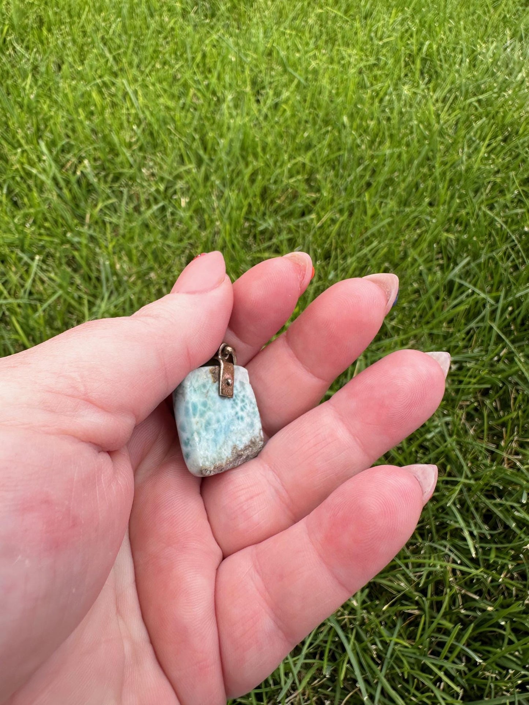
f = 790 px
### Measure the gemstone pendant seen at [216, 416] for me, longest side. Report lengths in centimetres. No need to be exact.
3cm

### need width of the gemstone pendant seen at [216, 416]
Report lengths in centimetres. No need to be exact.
2cm

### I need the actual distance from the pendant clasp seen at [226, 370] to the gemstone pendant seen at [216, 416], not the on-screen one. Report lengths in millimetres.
11mm

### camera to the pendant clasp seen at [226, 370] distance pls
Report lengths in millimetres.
173mm

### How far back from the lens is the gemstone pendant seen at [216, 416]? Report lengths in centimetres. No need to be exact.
17cm

